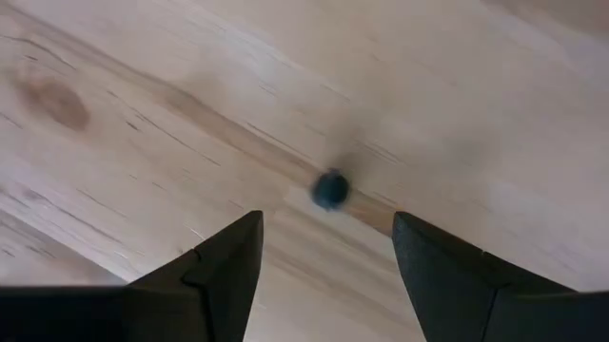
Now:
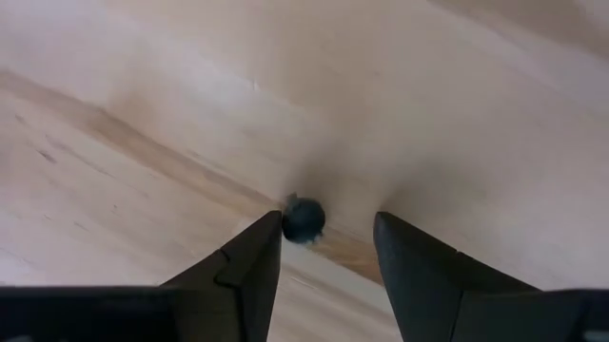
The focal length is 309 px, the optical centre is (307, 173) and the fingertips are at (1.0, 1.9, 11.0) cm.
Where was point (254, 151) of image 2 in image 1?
[304, 126]
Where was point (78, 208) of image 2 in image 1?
[155, 169]
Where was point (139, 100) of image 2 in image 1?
[211, 81]
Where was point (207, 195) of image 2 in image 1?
[263, 162]
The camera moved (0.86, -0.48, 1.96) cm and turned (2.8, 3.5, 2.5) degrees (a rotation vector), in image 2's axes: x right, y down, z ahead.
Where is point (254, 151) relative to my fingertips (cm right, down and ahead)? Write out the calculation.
Same point in image 1: (304, 126)
Lens distortion: small
Corrected for the turn = (304, 126) rotated by (-2.8, -3.5, -2.5) degrees = (283, 142)
Parallax in x = 283 − 254 = 29 px
Pixels from centre = 283 − 307 = -24 px
Depth = (focal length × move right − pixels from centre × move ahead) / parallax = (309 × 0.86 − (-24) × 1.96) / 29 = (265.74 − (-47.04)) / 29 = 312.78 / 29 = 10.8 cm
Right of the camera = (x − centre x) × depth / focal length = (254 − 307) × 10.8 / 309 = -1.9 cm
Down from the camera = (y − centre y) × depth / focal length = (151 − 173) × 10.8 / 309 = -0.8 cm
Offset = (right, down, depth) − fingertips = (-1.9, -0.8, 10.8) − (1.0, 1.9, 11.0) = (-2.9, -2.7, -0.2) cm
Between the fingers? no
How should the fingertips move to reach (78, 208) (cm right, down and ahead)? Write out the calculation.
Same point in image 1: (155, 169)
Lens distortion: small
Corrected for the turn = (155, 169) rotated by (-2.8, -3.5, -2.5) degrees = (131, 192)
Parallax in x = 131 − 78 = 53 px
Pixels from centre = 131 − 307 = -176 px
Depth = (focal length × move right − pixels from centre × move ahead) / parallax = (309 × 0.86 − (-176) × 1.96) / 53 = (265.74 − (-344.96)) / 53 = 610.7 / 53 = 11.5 cm
Right of the camera = (x − centre x) × depth / focal length = (78 − 307) × 11.5 / 309 = -8.5 cm
Down from the camera = (y − centre y) × depth / focal length = (208 − 173) × 11.5 / 309 = 1.3 cm
Offset = (right, down, depth) − fingertips = (-8.5, 1.3, 11.5) − (1.0, 1.9, 11.0) = (-9.5, -0.6, 0.5) cm
Between the fingers? no
